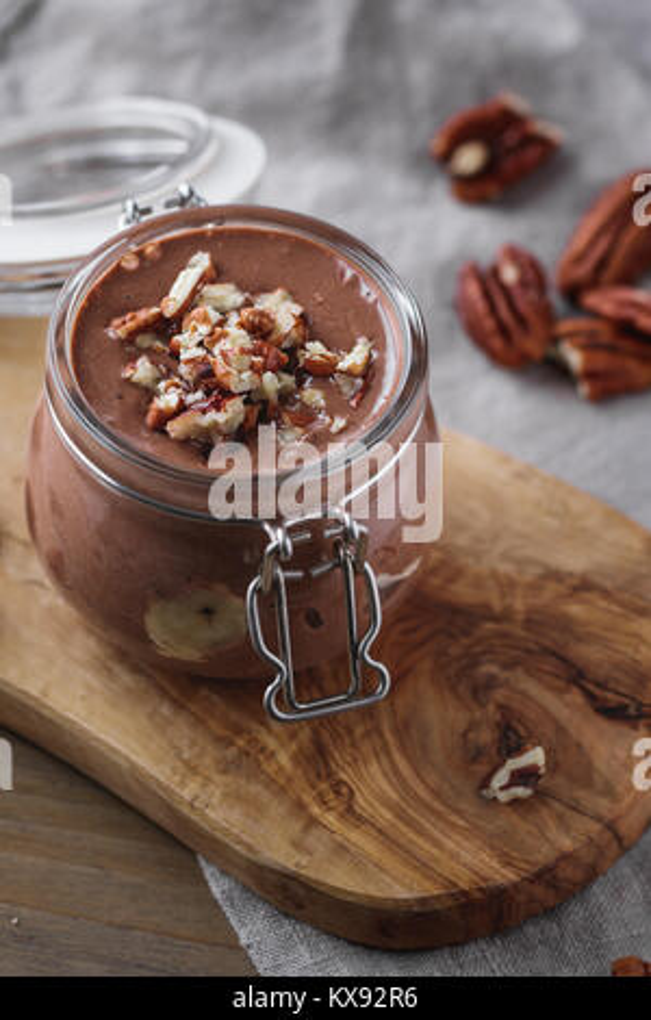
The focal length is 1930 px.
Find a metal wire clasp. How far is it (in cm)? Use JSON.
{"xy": [356, 645], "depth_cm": 41.5}
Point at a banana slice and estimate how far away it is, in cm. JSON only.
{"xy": [196, 623], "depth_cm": 42.4}
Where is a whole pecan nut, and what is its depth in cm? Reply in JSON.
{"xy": [493, 146], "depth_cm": 60.6}
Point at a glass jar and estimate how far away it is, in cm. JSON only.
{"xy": [239, 558], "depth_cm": 41.2}
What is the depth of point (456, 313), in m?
0.576
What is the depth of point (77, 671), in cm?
45.3
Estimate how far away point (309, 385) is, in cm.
42.2
